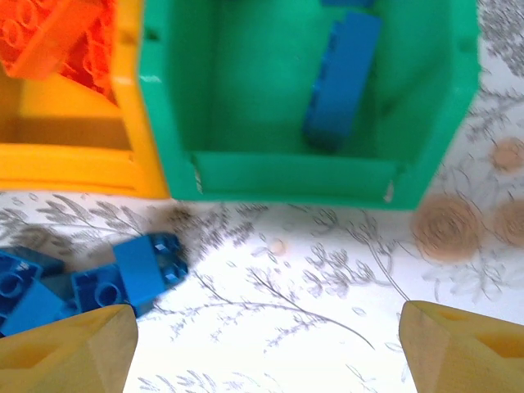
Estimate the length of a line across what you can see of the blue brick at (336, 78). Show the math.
True size ≈ 2.4 cm
Endpoints: (319, 73), (364, 87)
Apparent size = sqrt((364 - 319)^2 + (87 - 73)^2) = 47 px
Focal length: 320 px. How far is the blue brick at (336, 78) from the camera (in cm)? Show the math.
Depth = focal length * true size / apparent size = 320 * 2.4 / 47 = 16.3 cm
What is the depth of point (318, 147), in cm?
18.4
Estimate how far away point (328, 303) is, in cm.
18.0
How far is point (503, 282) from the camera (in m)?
0.176
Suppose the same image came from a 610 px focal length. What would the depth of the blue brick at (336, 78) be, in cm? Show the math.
Depth = focal length * true size / apparent size = 610 * 2.4 / 47 = 31.1 cm
